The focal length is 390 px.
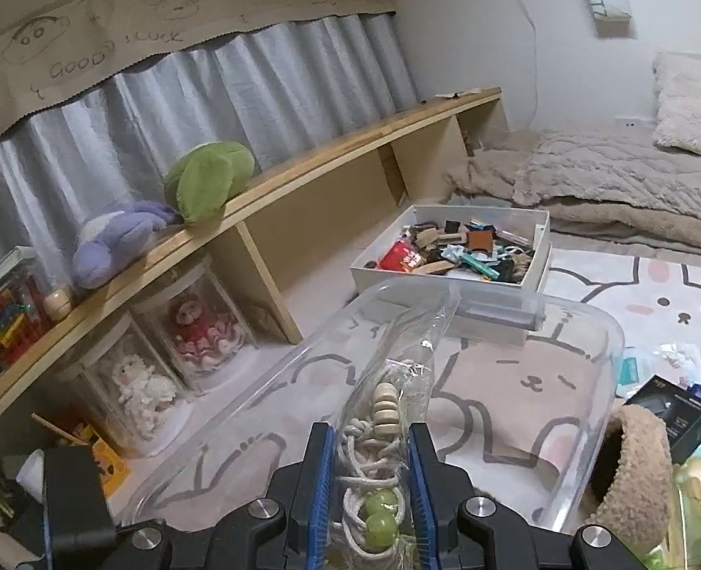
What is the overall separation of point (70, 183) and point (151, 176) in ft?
0.627

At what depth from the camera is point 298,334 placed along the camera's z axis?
698 millimetres

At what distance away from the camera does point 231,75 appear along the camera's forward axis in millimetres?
878

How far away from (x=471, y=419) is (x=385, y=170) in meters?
0.899

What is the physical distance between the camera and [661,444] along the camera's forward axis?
20.3 cm

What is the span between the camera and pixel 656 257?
599 millimetres

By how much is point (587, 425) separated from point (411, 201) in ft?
3.587

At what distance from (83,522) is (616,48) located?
1.374 metres

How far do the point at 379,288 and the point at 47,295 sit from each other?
1.479ft

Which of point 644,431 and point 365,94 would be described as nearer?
point 644,431

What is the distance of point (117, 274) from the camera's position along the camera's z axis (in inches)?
18.81

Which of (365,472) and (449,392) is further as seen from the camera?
(449,392)

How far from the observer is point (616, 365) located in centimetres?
23.3

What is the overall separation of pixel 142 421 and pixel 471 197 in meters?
0.903

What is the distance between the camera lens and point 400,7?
3.864 ft

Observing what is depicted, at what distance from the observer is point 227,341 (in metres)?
0.697

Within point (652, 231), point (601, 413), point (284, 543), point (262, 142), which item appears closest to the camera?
point (284, 543)

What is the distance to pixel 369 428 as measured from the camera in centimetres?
10.9

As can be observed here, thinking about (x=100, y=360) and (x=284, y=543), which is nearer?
(x=284, y=543)

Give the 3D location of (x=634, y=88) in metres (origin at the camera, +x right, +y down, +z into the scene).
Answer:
(0.823, -0.626, 0.816)

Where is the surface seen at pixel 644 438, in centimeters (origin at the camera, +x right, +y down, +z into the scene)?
(22.2, 10.8, 21.2)

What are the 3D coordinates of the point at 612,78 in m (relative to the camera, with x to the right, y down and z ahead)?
(0.767, -0.661, 0.850)

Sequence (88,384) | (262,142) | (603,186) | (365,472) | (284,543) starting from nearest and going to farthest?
(284,543) < (365,472) < (88,384) < (603,186) < (262,142)
